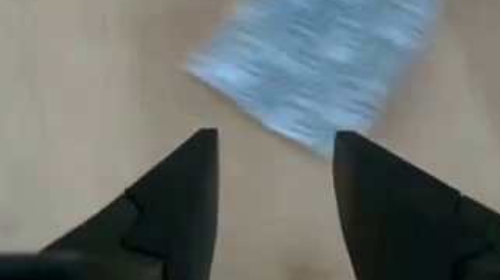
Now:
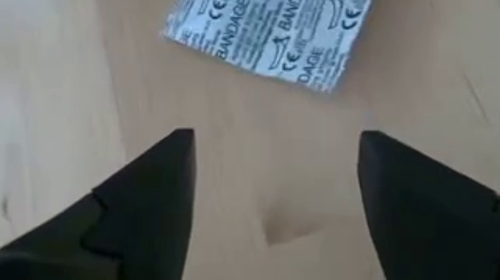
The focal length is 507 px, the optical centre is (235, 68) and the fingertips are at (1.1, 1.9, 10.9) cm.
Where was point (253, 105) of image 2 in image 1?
[269, 159]
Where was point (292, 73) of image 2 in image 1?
[306, 139]
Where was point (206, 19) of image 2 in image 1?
[234, 70]
